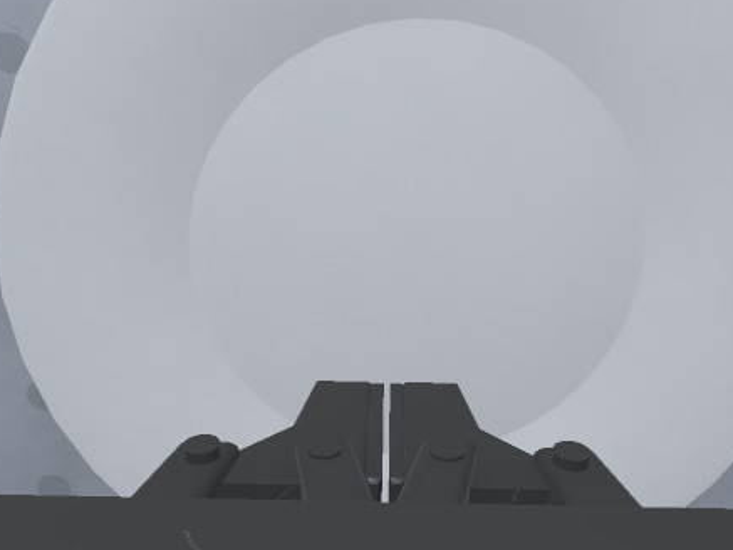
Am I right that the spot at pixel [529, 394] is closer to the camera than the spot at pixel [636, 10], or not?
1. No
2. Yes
1.
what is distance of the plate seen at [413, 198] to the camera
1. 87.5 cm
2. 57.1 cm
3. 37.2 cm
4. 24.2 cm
4.
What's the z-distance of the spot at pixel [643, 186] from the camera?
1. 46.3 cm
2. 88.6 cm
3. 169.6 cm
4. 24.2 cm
4.
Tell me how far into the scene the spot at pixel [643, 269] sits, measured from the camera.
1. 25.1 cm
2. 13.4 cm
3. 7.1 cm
1.
